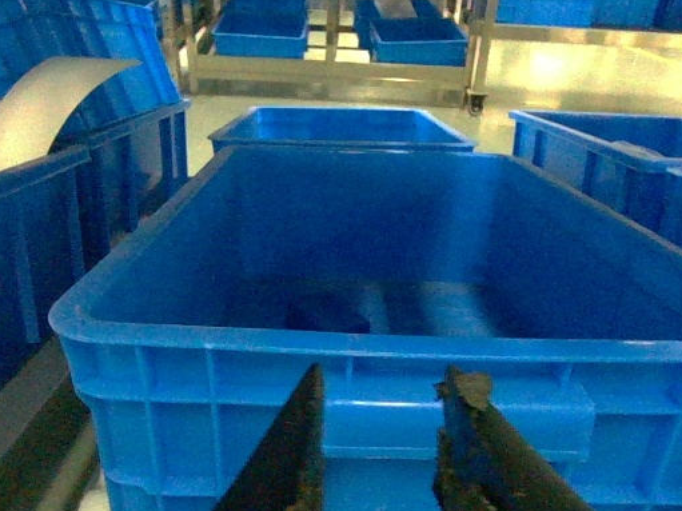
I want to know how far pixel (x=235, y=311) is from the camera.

0.568 m, roughly.

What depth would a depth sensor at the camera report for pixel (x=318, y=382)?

Estimated at 0.096 m.

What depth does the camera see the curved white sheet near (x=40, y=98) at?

I'd say 0.528 m.

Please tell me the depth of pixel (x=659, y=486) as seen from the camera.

Maybe 0.233 m.

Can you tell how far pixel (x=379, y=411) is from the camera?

Close to 0.198 m.

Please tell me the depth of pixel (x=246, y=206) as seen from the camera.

0.607 m, roughly.

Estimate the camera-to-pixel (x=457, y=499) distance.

Its depth is about 0.082 m.

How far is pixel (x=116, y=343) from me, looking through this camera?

Depth: 0.192 m.

